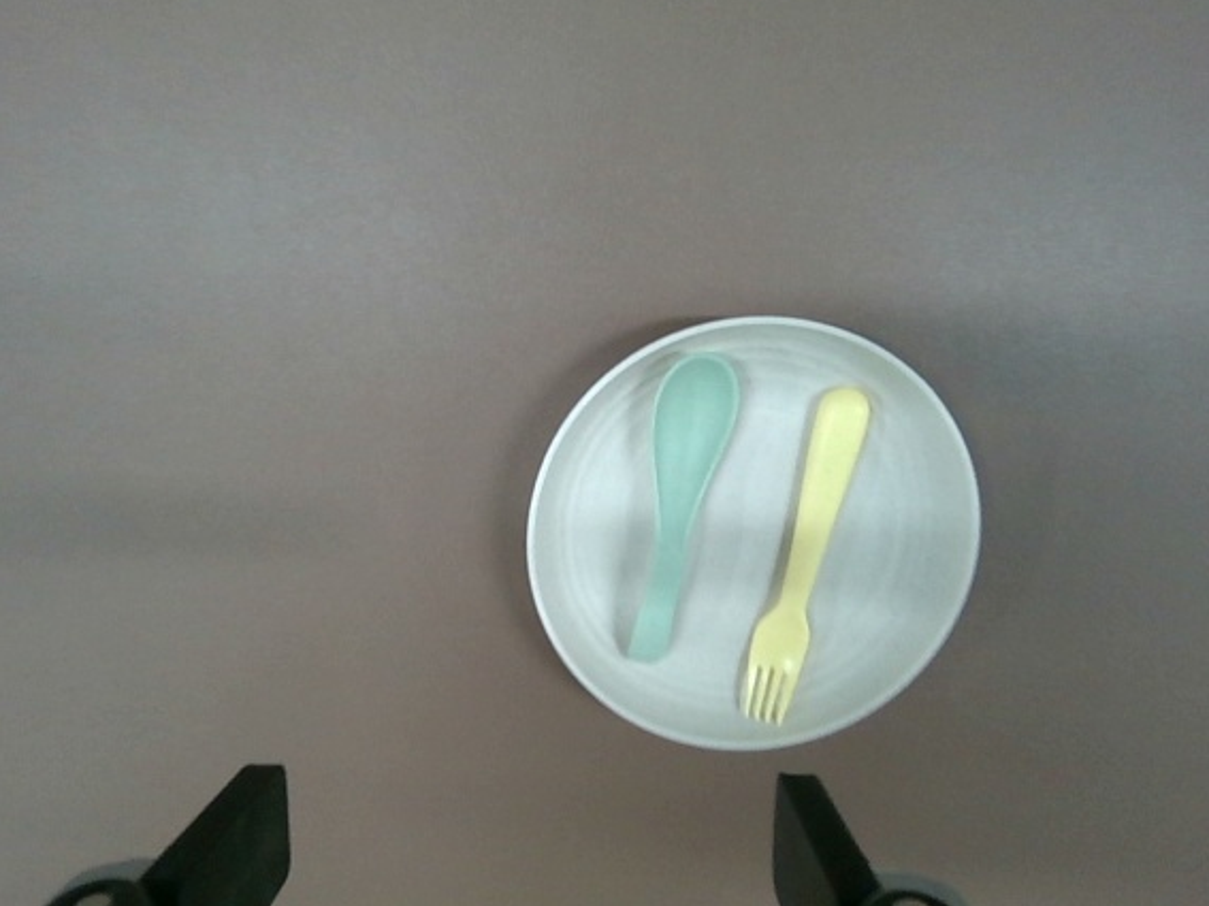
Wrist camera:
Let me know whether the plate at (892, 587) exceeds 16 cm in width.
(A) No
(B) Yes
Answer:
B
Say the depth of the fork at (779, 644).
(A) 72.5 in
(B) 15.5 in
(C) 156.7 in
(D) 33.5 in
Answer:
B
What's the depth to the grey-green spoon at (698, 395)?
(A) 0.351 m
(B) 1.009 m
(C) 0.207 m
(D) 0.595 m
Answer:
A
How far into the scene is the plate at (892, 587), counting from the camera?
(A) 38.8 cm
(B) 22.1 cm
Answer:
A
